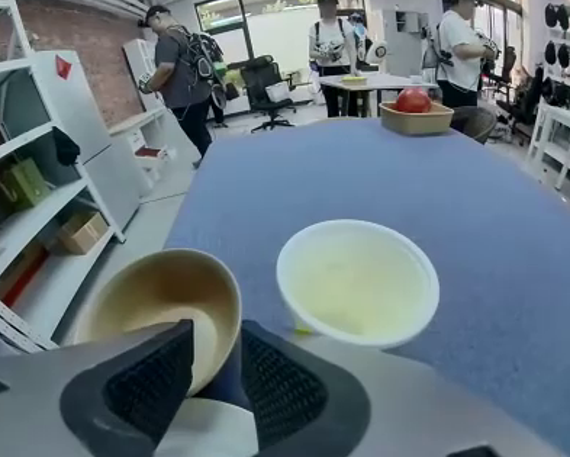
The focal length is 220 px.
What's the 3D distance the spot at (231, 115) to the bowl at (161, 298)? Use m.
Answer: About 4.68 metres.
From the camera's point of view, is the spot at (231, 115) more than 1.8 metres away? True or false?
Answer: True.
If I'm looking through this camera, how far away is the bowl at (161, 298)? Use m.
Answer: About 0.17 metres.
